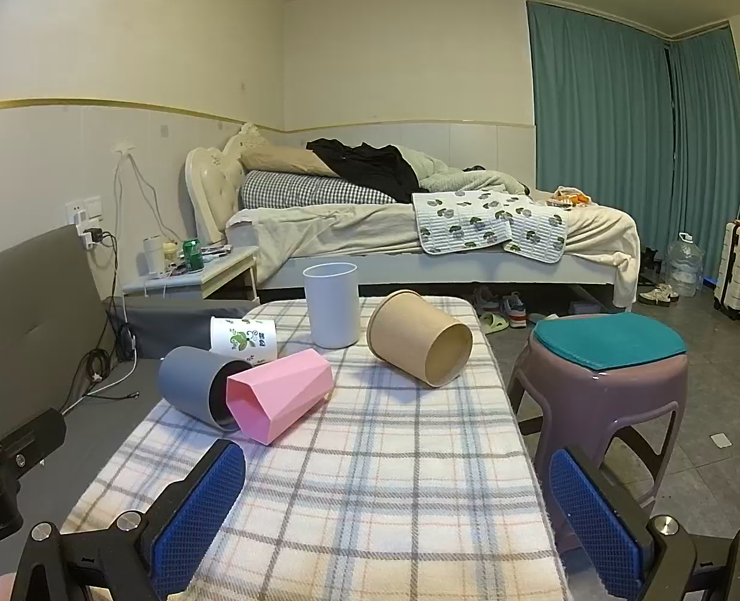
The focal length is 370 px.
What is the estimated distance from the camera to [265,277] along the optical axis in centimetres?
163.1

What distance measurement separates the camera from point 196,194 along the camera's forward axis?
1503mm

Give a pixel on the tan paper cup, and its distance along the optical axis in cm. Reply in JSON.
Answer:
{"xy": [420, 337], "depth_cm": 35.7}

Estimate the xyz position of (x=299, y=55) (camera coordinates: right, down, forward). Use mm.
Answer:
(-649, -2152, 2636)

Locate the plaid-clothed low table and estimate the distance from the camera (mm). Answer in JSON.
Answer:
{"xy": [375, 533], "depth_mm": 209}

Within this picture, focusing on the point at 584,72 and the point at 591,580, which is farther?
the point at 584,72

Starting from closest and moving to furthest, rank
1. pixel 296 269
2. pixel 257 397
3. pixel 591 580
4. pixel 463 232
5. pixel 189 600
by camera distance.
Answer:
pixel 189 600 < pixel 257 397 < pixel 591 580 < pixel 463 232 < pixel 296 269

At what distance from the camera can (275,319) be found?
1.972 feet

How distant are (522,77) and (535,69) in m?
0.165

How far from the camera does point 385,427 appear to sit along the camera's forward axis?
1.051 ft

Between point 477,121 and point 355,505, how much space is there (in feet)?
10.132

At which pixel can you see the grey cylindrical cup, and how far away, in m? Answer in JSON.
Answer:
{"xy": [195, 382], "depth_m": 0.307}

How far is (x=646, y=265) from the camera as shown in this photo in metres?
2.593

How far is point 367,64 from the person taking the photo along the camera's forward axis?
2631mm

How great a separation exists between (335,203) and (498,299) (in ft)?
3.038

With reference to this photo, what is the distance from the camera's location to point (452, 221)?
1.499m

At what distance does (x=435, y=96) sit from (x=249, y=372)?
3.007 metres

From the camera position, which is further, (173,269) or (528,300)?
(528,300)

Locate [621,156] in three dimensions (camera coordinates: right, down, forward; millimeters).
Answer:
(2247, -1404, 2584)

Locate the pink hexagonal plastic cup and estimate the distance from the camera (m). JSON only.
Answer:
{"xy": [276, 393], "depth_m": 0.300}

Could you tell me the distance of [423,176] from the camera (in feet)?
6.443

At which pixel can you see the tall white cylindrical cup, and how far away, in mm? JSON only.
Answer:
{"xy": [330, 305], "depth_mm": 459}
